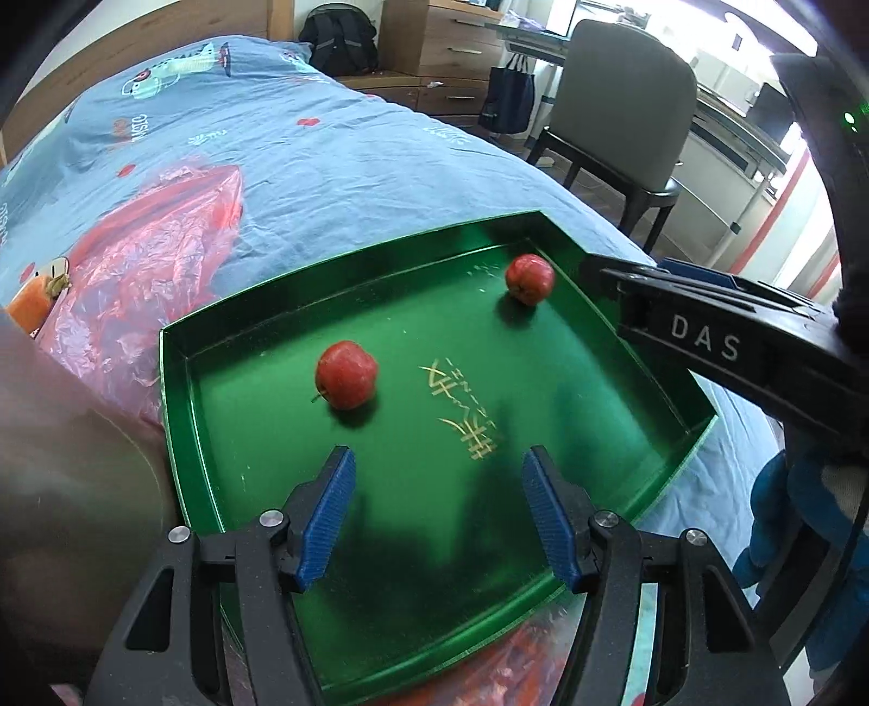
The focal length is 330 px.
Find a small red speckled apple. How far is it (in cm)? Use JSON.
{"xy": [529, 278], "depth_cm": 20.9}
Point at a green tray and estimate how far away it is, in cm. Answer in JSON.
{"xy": [439, 562], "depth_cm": 14.0}
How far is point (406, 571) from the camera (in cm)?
13.6
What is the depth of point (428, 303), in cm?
22.0
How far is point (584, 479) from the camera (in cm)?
16.9
